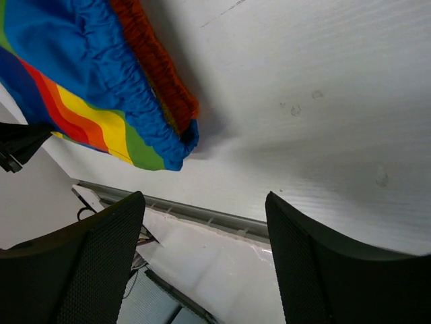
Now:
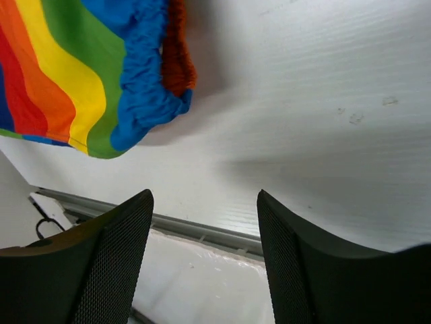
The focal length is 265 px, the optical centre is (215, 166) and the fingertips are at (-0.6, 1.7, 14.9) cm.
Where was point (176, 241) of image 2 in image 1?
[186, 224]
